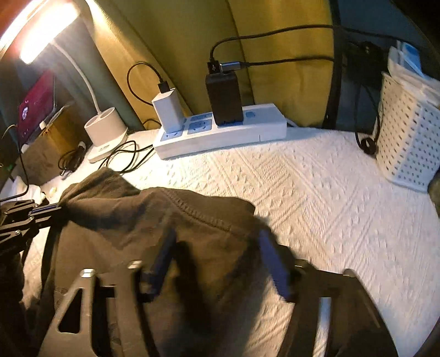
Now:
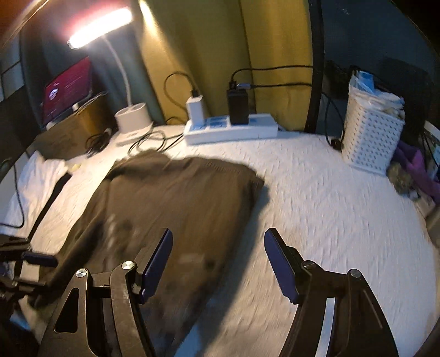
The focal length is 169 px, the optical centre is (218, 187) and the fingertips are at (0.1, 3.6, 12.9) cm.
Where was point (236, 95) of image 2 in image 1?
[220, 80]
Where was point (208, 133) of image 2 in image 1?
[185, 141]
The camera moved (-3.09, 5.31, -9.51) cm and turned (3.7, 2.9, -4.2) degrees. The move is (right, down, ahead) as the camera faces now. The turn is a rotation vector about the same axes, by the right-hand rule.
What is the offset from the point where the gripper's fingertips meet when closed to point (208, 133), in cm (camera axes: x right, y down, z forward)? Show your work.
Same point in image 1: (185, 141)
Lens distortion: small
With the camera's turn undone = (185, 141) rotated by (-3.7, -2.9, 4.2) degrees = (180, 150)
Disparity in x = 180 - 208 = -28 px
Pixels from centre = 180 - 218 = -38 px
Depth = (focal length · move right - pixels from centre · move ahead) / disparity = (169 · (-3.09) - (-38) · (-9.51)) / (-28) = (-522.21 - 361.38) / (-28) = -883.59 / (-28) = 31.6 cm
Right of the camera ≈ -2.1 cm
Down from the camera ≈ -10.4 cm
From the fingertips = (right, down, depth) - fingertips = (-2.1, -10.4, 31.6) - (0.1, 3.6, 12.9) = (-2.2, -14.0, 18.7) cm
Would the fingertips close on that exact spot? no
